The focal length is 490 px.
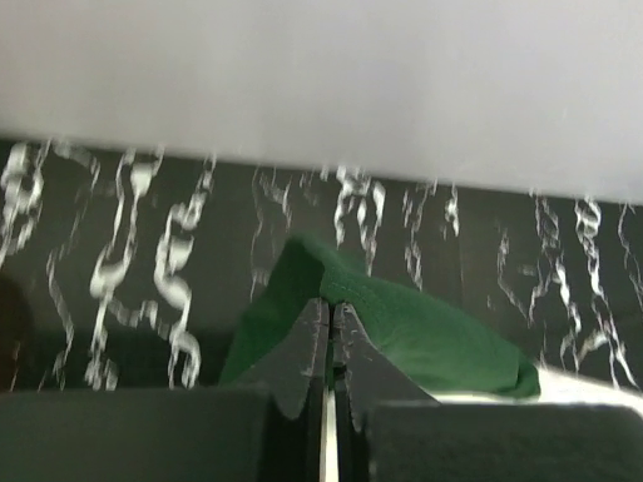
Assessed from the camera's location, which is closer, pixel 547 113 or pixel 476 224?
pixel 547 113

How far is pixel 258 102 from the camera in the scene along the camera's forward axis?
0.309m

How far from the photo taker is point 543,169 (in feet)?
1.270

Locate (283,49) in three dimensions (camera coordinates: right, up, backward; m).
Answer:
(-0.020, 0.102, -0.264)

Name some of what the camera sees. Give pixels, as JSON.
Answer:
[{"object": "green sleeve", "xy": [414, 324]}]

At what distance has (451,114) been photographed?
320 mm

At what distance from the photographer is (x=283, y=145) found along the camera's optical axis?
359mm

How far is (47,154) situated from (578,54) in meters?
0.346

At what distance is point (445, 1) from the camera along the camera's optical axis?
0.231 m

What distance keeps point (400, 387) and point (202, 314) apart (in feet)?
0.870

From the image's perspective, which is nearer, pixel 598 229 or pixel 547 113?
pixel 547 113

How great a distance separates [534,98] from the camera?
301 mm

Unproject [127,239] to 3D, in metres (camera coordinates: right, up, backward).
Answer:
(-0.133, 0.001, -0.339)

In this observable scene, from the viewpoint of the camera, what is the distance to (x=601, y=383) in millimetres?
375

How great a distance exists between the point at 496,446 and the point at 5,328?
1.138 ft

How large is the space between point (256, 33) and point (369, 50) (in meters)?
0.060

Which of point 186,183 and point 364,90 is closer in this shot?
point 364,90

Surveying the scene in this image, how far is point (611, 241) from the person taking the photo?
1.387ft
